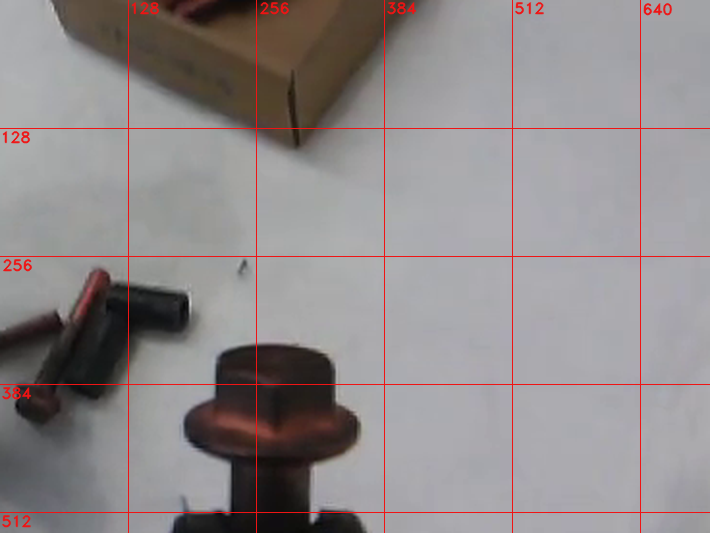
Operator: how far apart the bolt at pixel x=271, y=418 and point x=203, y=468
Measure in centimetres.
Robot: 29.5 centimeters.
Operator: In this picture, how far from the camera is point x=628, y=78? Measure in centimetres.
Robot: 48.5 centimeters.
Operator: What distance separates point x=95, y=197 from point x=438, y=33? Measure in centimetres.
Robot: 19.7 centimeters.
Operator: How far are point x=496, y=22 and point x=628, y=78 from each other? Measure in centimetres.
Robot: 7.2 centimeters.
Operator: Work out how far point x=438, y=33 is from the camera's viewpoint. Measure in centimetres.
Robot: 50.0 centimeters.
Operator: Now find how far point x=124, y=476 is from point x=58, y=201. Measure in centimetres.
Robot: 14.4 centimeters.
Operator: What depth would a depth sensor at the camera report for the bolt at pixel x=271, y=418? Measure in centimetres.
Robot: 10.0 centimeters.
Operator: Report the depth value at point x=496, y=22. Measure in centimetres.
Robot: 50.3 centimeters.
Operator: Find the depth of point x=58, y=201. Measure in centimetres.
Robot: 44.6 centimeters.
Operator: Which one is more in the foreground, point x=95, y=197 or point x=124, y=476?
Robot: Point x=124, y=476.
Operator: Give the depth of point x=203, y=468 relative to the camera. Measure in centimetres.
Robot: 38.2 centimeters.
